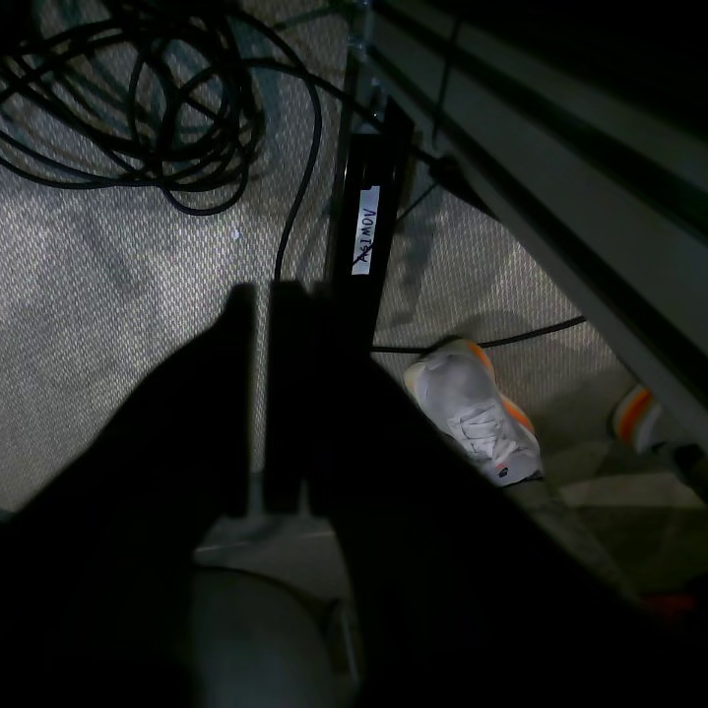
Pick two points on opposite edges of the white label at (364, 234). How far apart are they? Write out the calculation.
Real size ≈ 10.3 cm
Opposite edges: (360, 274), (370, 187)
Apparent size = sqrt((370 - 360)^2 + (274 - 187)^2) = 88 px
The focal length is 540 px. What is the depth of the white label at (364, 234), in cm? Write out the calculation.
Distance = focal length * real size / apparent size = 540 * 10.3 / 88 = 63.2 cm
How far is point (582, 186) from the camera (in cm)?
18.8
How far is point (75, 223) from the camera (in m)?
0.664
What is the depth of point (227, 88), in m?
0.567
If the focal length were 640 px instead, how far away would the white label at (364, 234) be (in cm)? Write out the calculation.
Distance = focal length * real size / apparent size = 640 * 10.3 / 88 = 74.9 cm
